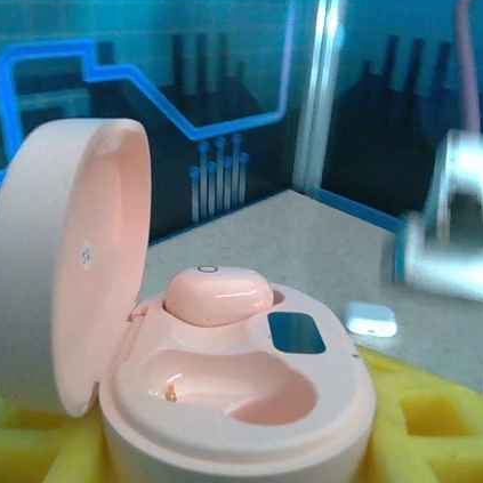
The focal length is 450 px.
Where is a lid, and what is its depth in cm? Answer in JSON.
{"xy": [62, 248], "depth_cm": 4.6}
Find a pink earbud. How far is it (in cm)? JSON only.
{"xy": [206, 295], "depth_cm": 7.8}
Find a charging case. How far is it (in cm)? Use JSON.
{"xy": [262, 397], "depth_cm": 6.2}
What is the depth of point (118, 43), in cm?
55.1
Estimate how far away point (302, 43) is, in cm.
78.4
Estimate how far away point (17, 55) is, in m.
0.47
